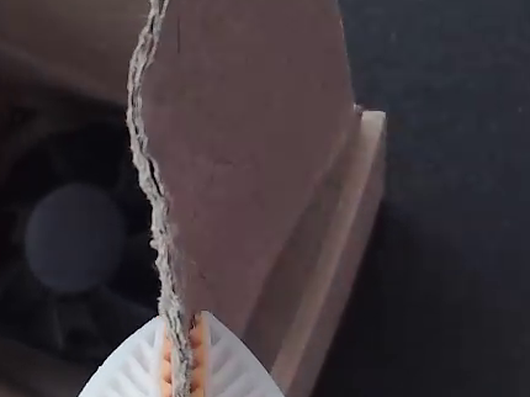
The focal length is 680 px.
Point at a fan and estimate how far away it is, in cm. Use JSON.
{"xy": [72, 287], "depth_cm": 25.6}
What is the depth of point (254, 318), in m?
0.17
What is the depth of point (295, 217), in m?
0.17
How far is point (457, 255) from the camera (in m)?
0.24
